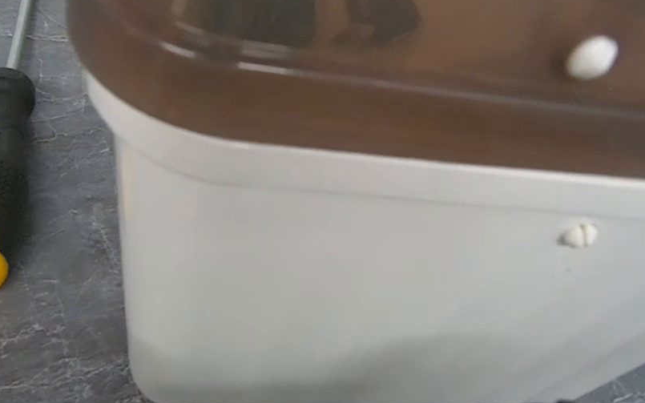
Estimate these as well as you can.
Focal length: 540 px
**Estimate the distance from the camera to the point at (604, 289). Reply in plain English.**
Seen from the camera, the point at (604, 289) lies at a depth of 133 mm.

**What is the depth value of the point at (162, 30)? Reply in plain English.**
Along the camera's viewing axis, the point at (162, 30) is 67 mm out.

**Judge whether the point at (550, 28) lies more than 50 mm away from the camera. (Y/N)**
Y

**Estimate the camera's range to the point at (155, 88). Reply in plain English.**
The point at (155, 88) is at a depth of 69 mm.

